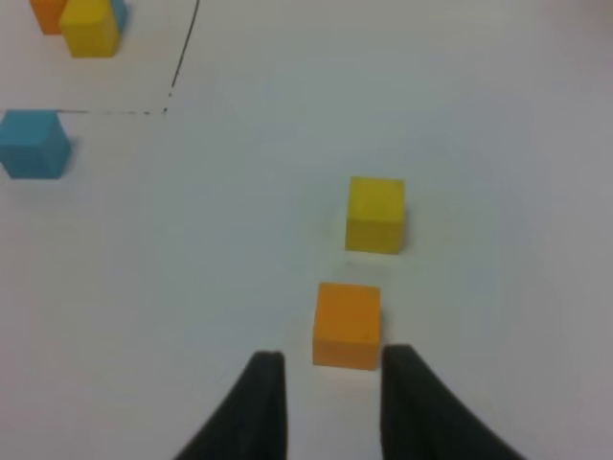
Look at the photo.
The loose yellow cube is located 30 cm from the end effector's fingertips.
